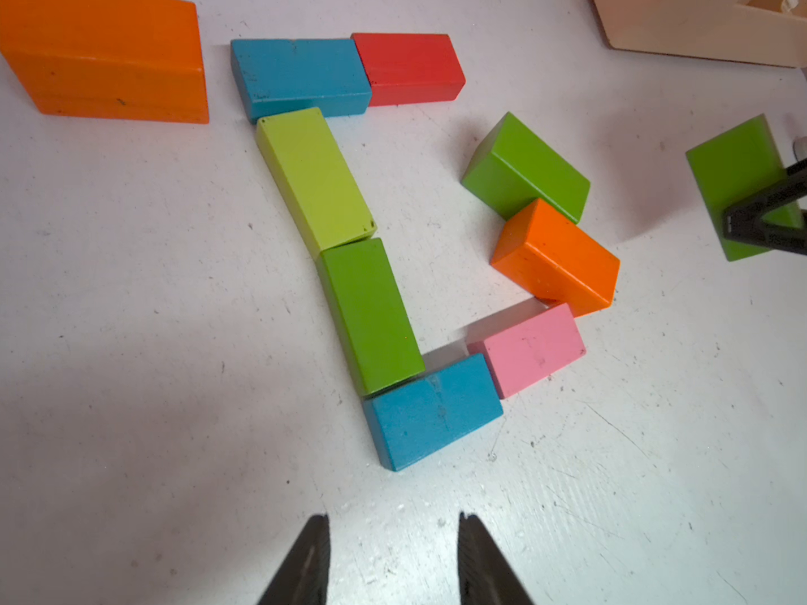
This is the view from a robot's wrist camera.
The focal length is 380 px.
Do you know how wide the pink block near (541,345) is (millimetres)? Format: JSON

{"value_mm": 28}

Tell me the distance between the top blue block near (307,72) and the orange block near (100,51). In millimetres, please. Format: JSON

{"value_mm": 79}

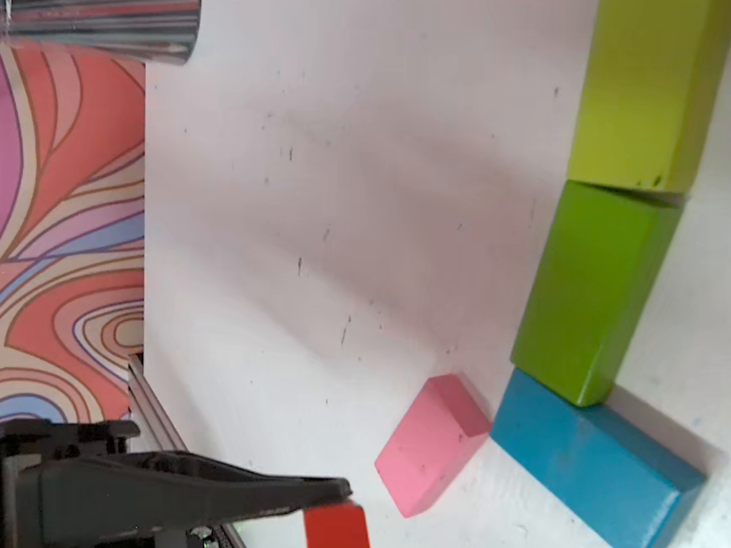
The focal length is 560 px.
Do you know how wide the blue block near (622,483) is (millimetres)? Format: JSON

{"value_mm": 32}

